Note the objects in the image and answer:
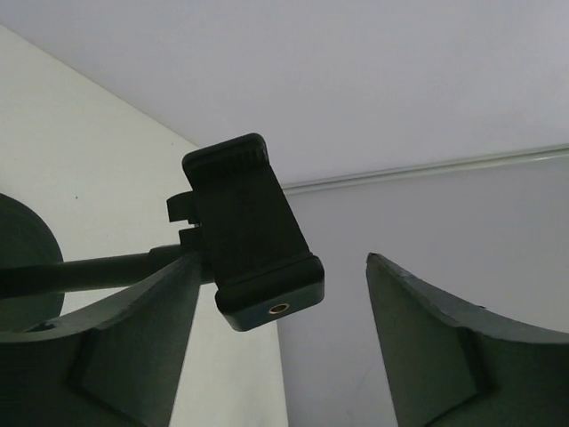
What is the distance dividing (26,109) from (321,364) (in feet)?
3.095

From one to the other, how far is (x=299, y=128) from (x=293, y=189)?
465 millimetres

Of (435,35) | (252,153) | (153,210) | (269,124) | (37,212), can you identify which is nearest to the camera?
(252,153)

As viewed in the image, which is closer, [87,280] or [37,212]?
[87,280]

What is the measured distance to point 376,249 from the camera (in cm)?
100.0

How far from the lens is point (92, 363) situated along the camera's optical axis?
6.7cm

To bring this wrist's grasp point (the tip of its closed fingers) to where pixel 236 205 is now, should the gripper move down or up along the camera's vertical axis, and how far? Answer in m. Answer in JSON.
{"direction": "up", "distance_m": 0.023}

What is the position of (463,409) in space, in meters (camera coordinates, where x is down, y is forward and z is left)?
(0.039, 0.071, -0.036)

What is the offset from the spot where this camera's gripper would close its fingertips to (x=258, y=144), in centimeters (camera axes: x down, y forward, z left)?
(-5.0, 0.7, 1.1)

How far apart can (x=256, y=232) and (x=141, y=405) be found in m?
0.069

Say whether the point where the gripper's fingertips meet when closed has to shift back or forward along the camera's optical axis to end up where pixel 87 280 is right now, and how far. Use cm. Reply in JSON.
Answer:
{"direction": "forward", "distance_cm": 3.0}

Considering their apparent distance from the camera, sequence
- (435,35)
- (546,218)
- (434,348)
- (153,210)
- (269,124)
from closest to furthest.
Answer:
(434,348), (435,35), (153,210), (269,124), (546,218)

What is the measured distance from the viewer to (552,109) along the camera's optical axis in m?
0.608

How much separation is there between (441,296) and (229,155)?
4.01 inches

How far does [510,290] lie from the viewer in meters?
0.939

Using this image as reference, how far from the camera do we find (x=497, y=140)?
30.40 inches

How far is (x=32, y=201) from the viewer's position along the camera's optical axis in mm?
254

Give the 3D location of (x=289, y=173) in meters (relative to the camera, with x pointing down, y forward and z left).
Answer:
(-0.114, 0.886, -0.007)

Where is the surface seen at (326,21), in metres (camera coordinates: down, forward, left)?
(-0.179, 0.314, -0.036)

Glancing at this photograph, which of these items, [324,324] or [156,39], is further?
[324,324]

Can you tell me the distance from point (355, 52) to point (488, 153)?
2.293 ft

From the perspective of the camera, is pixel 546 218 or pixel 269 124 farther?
pixel 546 218

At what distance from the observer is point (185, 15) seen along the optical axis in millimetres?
278

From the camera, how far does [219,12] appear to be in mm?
283

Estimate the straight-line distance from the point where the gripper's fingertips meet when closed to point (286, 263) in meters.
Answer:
0.029

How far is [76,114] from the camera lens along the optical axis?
0.313 m

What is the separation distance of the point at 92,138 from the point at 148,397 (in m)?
0.304
